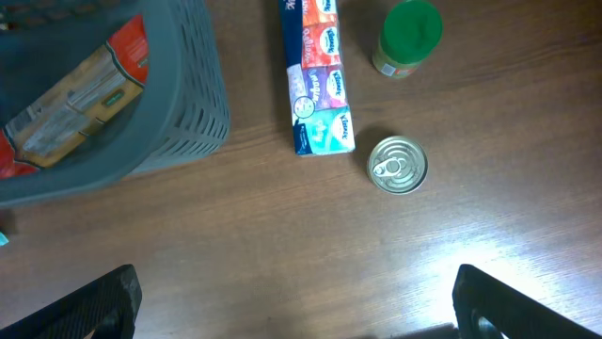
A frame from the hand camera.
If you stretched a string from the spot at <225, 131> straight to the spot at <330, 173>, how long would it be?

6 inches.

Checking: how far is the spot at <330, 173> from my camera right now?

17 inches.

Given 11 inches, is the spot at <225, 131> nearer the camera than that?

No.

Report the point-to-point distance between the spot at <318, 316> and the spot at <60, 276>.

15 inches.

